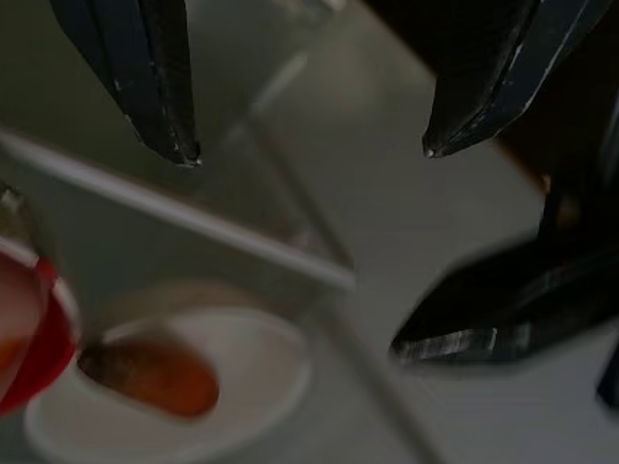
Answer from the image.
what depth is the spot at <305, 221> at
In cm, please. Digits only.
42.8
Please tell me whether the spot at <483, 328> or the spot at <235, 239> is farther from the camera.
spot at <235, 239>
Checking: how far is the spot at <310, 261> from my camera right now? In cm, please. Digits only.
33.9
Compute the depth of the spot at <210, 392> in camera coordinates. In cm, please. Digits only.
34.0
